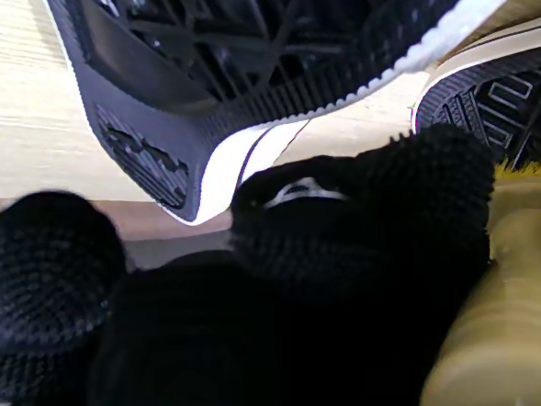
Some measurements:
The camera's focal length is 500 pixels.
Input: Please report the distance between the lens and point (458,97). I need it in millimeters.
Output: 191 mm
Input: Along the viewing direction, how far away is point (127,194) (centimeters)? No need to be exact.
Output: 43 cm
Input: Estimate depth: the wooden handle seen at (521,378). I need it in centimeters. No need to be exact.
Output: 6 cm
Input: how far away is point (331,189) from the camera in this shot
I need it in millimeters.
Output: 66 mm
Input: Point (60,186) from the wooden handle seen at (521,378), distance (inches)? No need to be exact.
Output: 15 in
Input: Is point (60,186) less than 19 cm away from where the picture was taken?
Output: no
